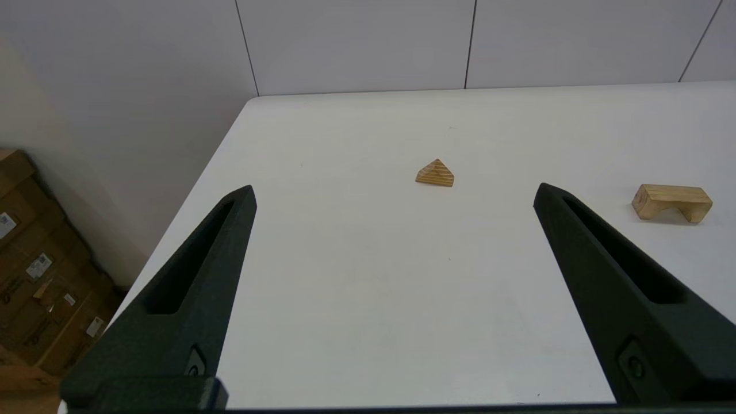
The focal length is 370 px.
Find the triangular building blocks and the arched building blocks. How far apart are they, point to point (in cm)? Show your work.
Triangular building blocks: pixel (435, 173), depth: about 48.2 cm
Arched building blocks: pixel (671, 202), depth: about 39.4 cm
Gap across the image: about 24.3 cm
Depth gap = 48.2 - 39.4 = 8.8 cm
Total distance = sqrt(gap across the image^2 + depth gap^2) = sqrt(24.3^2 + 8.8^2) = 25.8 cm
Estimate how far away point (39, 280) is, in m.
0.945
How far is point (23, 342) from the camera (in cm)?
91.0
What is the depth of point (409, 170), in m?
0.506
